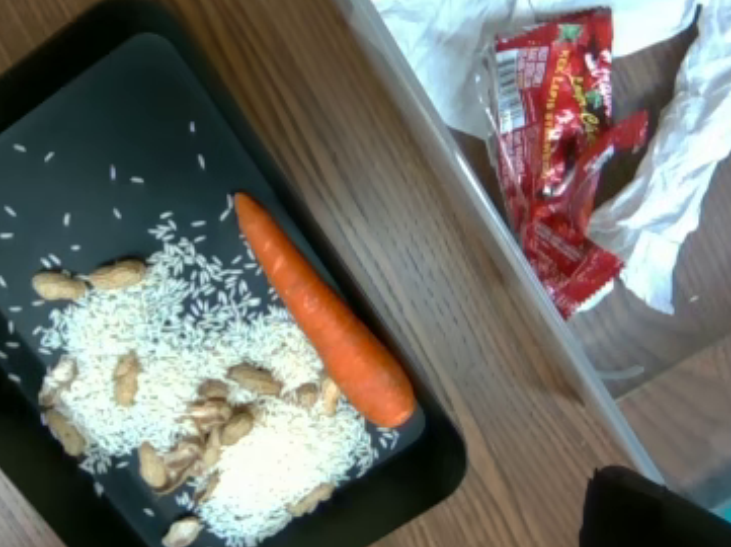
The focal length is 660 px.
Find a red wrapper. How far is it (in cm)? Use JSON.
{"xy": [561, 136], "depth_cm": 29.4}
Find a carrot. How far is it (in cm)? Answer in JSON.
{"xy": [363, 367], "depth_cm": 31.3}
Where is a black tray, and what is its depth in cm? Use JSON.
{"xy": [98, 104], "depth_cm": 31.2}
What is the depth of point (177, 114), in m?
0.313
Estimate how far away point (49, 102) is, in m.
0.312
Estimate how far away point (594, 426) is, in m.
0.350
